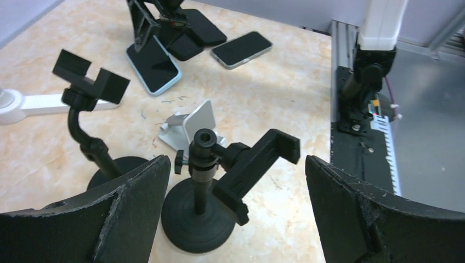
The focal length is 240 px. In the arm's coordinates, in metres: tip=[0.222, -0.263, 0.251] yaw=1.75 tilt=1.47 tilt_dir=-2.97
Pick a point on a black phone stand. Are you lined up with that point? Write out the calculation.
Black phone stand: pixel (205, 165)
Where the gripper would land if lowered straight down: (235, 171)
Offset right in the picture ≈ -0.023 m
Offset up in the picture ≈ 0.021 m
Picture right, in the arm's axes = (cos(yaw), sin(yaw)) = (cos(1.75), sin(1.75)) = (-0.178, 0.984)
Picture up, in the arm's axes = (-sin(yaw), cos(yaw)) = (-0.984, -0.178)
Move = offset right × picture right + offset up × picture up = -0.023 × (-0.178, 0.984) + 0.021 × (-0.984, -0.178) = (-0.017, -0.026) m
New position = tip + move = (0.222, -0.263) + (-0.017, -0.026) = (0.205, -0.289) m
Length of the move = √((-0.017)² + (-0.026)²) = 0.031 m
Lined up (within 0.02 m)? 0.031 ≥ 0.02, so no
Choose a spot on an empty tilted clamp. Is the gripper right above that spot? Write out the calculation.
Empty tilted clamp: pixel (257, 165)
Where the gripper would land if lowered straight down: (235, 171)
Offset right in the picture ≈ 0.017 m
Offset up in the picture ≈ 0.008 m
Picture right, in the arm's axes = (cos(yaw), sin(yaw)) = (cos(1.75), sin(1.75)) = (-0.178, 0.984)
Picture up, in the arm's axes = (-sin(yaw), cos(yaw)) = (-0.984, -0.178)
Move = offset right × picture right + offset up × picture up = 0.017 × (-0.178, 0.984) + 0.008 × (-0.984, -0.178) = (-0.011, 0.015) m
New position = tip + move = (0.222, -0.263) + (-0.011, 0.015) = (0.211, -0.248) m
Length of the move = √((-0.011)² + 0.015²) = 0.019 m
Lined up (within 0.02 m)? 0.019 < 0.02, so yes
